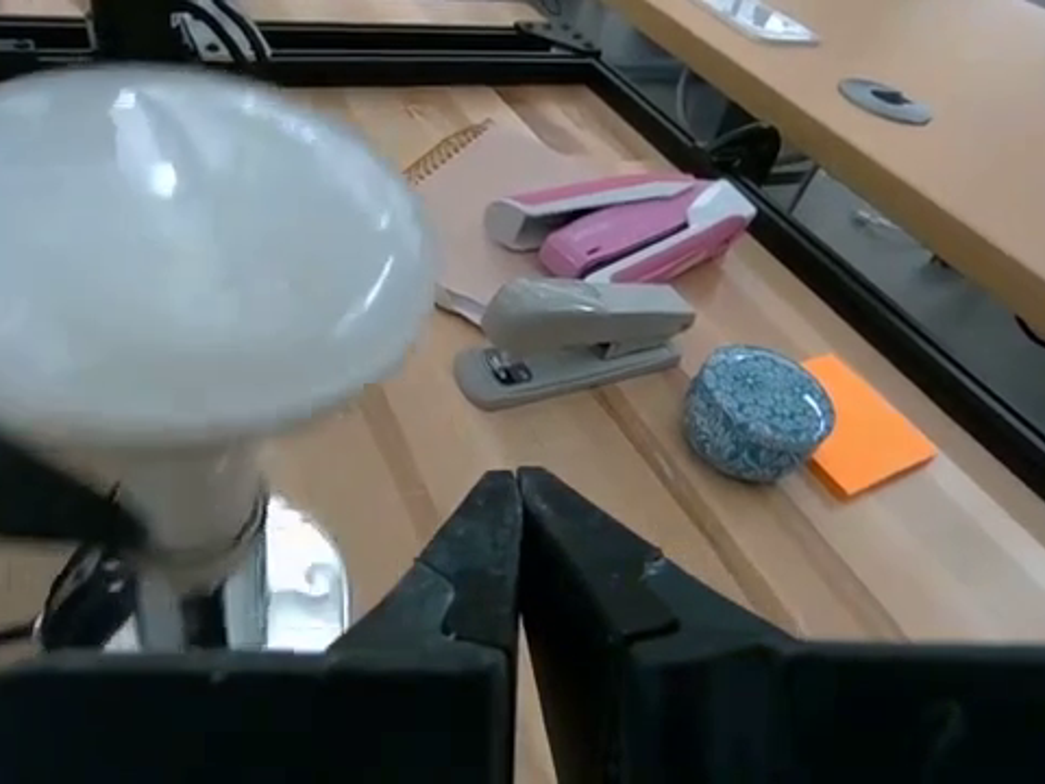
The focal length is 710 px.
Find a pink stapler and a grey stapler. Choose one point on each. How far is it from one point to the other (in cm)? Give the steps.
Pink stapler: at (617, 229), depth ≈ 39.6 cm
Grey stapler: at (578, 334), depth ≈ 32.5 cm
Offset across the image ≈ 7.3 cm
Depth offset = 39.6 − 32.5 = 7.1 cm
Total distance = √(offset across the image² + depth offset²) = √(7.3² + 7.1²) = 10.2 cm
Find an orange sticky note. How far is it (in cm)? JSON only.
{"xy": [874, 447], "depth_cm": 34.9}
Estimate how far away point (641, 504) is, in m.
0.308
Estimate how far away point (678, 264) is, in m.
0.407
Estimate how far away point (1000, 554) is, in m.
0.324
